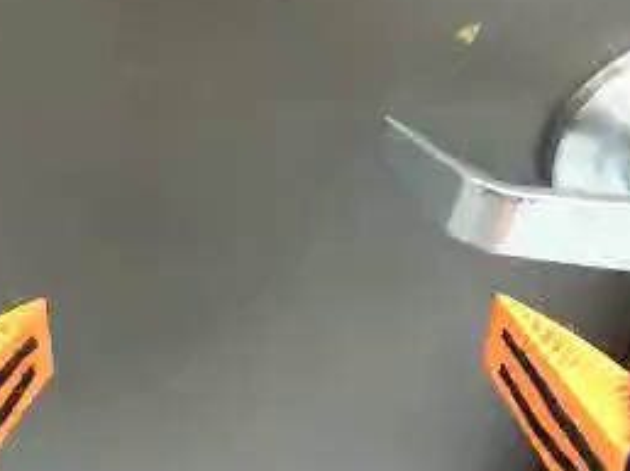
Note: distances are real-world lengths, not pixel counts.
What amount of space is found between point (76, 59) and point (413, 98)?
12.8 centimetres

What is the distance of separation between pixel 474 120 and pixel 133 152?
138 millimetres

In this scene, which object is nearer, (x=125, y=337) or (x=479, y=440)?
(x=125, y=337)

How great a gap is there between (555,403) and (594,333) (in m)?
0.195

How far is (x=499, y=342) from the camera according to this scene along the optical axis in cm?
18.8

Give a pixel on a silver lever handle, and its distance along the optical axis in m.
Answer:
(628,225), 0.188 m

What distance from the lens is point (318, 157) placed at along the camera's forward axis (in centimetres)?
23.9

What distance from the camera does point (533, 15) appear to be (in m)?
0.215

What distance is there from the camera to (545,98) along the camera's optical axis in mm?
237

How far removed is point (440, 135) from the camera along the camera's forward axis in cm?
24.0

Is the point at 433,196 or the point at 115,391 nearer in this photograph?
the point at 433,196

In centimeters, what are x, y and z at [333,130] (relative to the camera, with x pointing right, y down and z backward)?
(0.7, -4.3, -23.2)

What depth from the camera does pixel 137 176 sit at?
0.766 ft

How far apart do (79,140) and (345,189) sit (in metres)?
0.111

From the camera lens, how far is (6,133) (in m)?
0.213

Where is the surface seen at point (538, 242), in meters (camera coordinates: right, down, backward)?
(0.068, 0.001, -0.190)

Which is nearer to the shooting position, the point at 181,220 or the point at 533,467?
the point at 181,220

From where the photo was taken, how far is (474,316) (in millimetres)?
309
